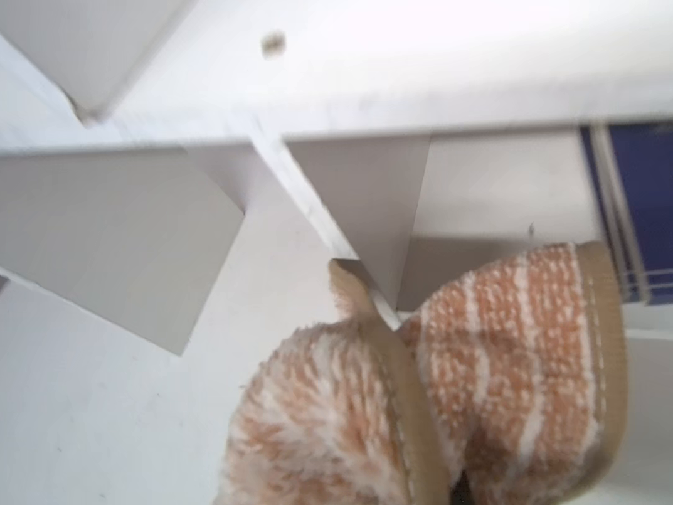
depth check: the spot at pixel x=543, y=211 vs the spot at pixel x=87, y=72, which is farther spot at pixel x=543, y=211
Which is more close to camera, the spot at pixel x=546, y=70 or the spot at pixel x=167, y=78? spot at pixel x=546, y=70
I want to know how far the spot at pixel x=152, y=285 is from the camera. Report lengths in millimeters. 392
